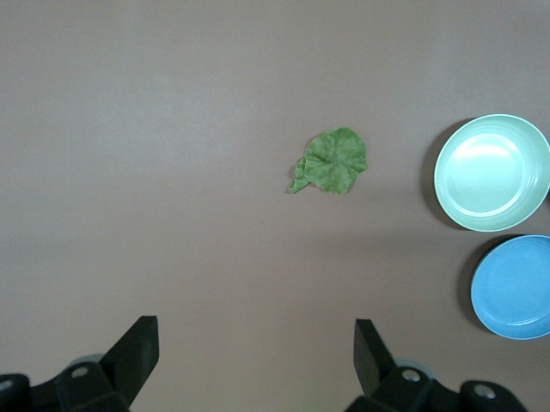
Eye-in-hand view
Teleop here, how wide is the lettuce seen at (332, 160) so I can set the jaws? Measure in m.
0.116 m.
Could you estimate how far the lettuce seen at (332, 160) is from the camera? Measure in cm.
57.2 cm.
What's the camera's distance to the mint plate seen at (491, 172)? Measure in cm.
57.4 cm.
